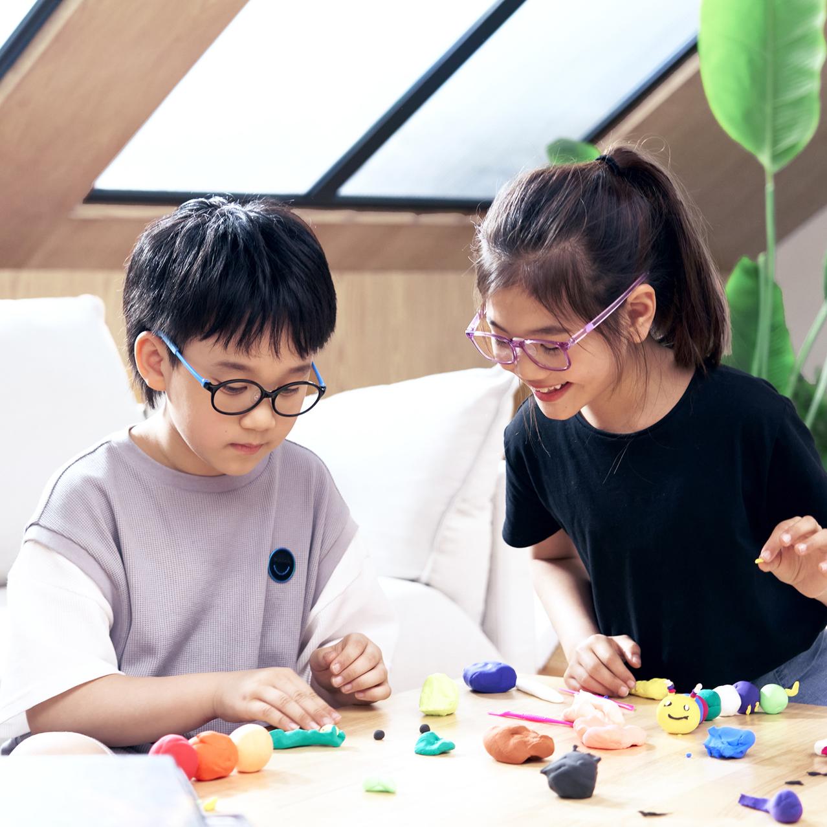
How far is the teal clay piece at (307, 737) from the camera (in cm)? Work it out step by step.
Opposite edges: (271, 738), (345, 736)
True size ≈ 6.3 cm
Apparent size = √((345 − 271)² + (738 − 736)²) = 74 px
Focal length ≈ 1930 px
Distance = focal length × true size ÷ apparent size = 1930 × 6.3 ÷ 74 = 164.3 cm
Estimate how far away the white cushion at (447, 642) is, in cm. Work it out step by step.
Opposite edges: (392, 658), (500, 658)
True size ≈ 14.3 cm
Apparent size = 500 − 392 = 108 px
Distance = focal length × true size ÷ apparent size = 1930 × 14.3 ÷ 108 = 255.5 cm
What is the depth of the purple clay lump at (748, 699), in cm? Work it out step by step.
Opposite edges: (745, 681), (745, 714)
True size ≈ 3.0 cm
Apparent size = 714 − 681 = 33 px
Distance = focal length × true size ÷ apparent size = 1930 × 3.0 ÷ 33 = 175.5 cm
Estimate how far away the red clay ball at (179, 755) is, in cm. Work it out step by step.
Opposite edges: (151, 746), (196, 774)
True size ≈ 4.2 cm
Apparent size = √((196 − 151)² + (774 − 746)²) = 53 px
Distance = focal length × true size ÷ apparent size = 1930 × 4.2 ÷ 53 = 152.9 cm
